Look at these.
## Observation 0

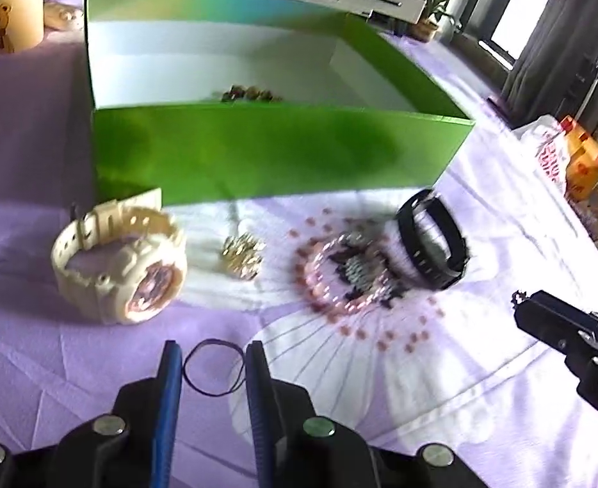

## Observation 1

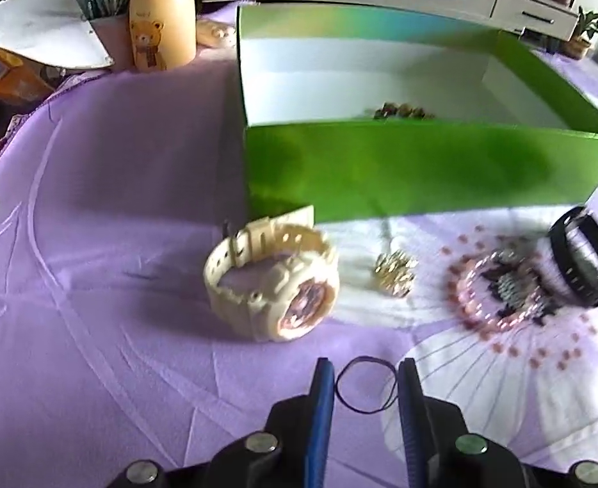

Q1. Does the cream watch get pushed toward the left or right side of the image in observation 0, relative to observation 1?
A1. Left.

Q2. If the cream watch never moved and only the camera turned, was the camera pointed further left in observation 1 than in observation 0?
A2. Yes.

